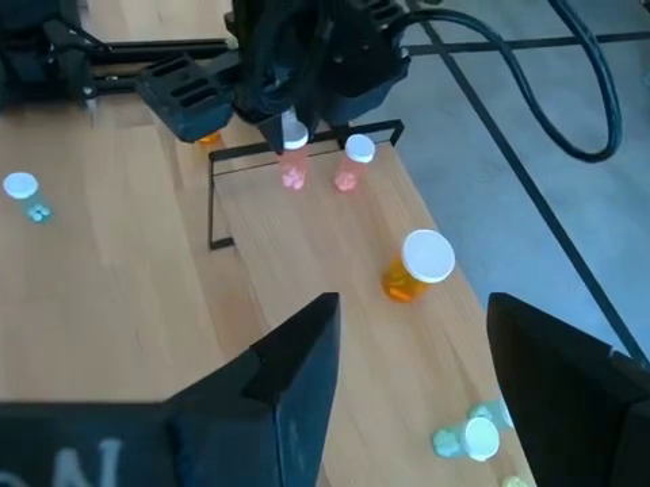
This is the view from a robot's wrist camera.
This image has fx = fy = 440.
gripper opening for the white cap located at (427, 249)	4.4 centimetres.
